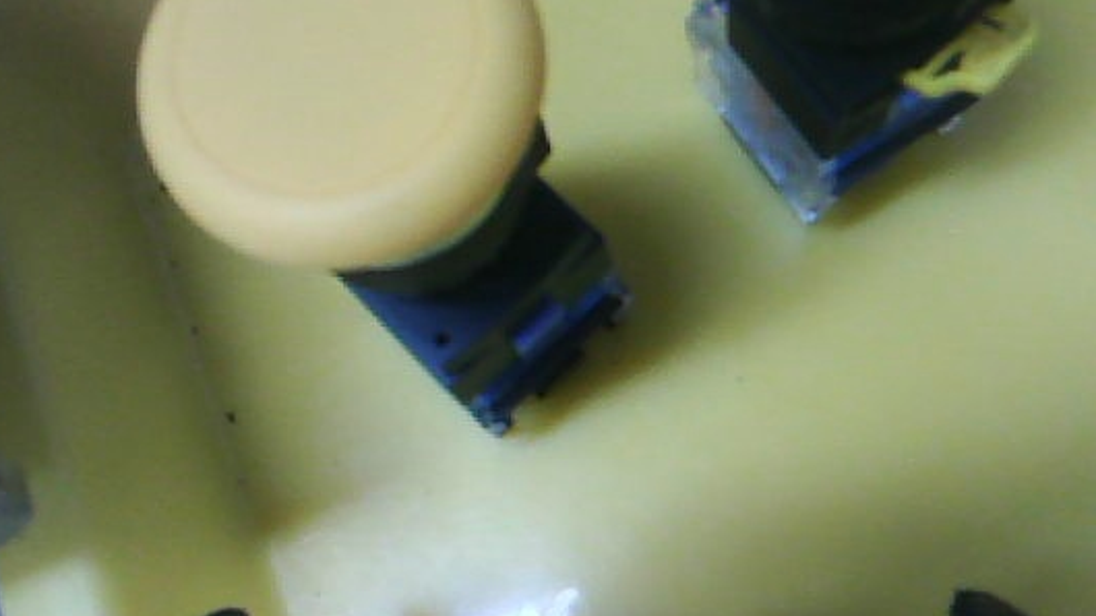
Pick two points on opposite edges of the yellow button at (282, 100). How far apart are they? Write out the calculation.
Real size ≈ 3.7 cm
Edges: (139, 100), (538, 100)
Size in pixels = 538 − 139 = 399 px
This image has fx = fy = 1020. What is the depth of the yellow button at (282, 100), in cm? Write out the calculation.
Depth = focal length × real size ÷ size in pixels = 1020 × 3.7 ÷ 399 = 9.5 cm
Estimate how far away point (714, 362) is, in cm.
16.2
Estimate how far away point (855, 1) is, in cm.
12.1
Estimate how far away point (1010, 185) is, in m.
0.16
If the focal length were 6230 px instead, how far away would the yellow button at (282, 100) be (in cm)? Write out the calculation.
Depth = focal length × real size ÷ size in pixels = 6230 × 3.7 ÷ 399 = 57.8 cm
